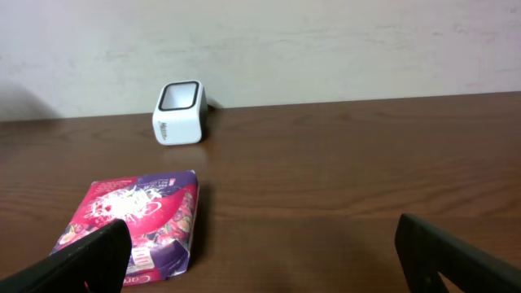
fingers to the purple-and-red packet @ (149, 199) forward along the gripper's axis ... 155mm
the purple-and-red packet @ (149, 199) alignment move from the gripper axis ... left by 115mm, then down by 96mm
